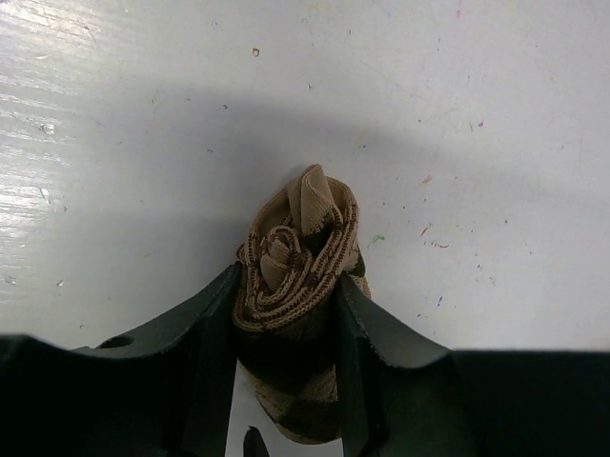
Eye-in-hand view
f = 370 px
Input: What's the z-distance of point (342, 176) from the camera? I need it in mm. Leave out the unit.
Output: 169
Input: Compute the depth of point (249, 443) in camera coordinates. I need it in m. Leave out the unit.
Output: 0.171
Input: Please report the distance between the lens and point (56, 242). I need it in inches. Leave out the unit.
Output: 5.1
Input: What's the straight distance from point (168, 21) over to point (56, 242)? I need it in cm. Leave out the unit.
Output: 8.5
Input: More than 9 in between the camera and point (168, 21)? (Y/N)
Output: N.
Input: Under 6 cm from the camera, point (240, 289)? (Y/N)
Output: N.
